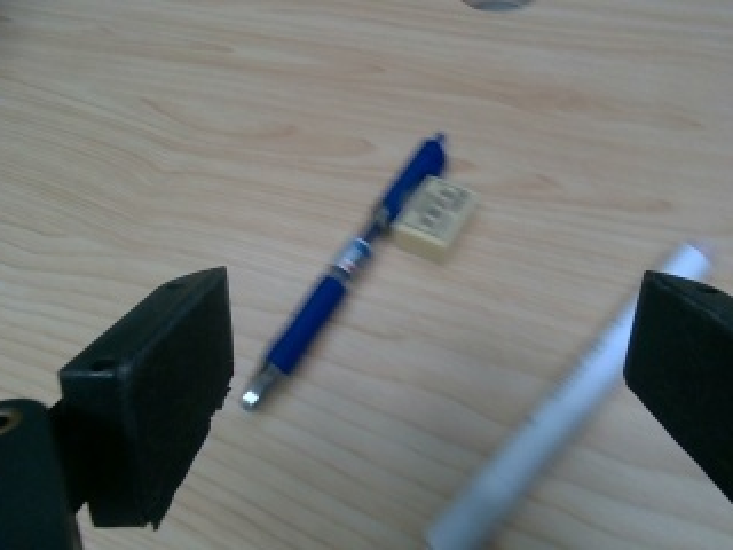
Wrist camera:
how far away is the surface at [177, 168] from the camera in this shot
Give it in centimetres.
approx. 24 cm
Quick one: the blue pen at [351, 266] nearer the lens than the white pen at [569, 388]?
nope
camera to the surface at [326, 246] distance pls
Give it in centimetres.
approx. 21 cm
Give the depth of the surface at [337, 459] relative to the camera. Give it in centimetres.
approx. 15 cm
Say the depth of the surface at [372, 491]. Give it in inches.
approx. 6 in
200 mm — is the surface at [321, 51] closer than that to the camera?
nope
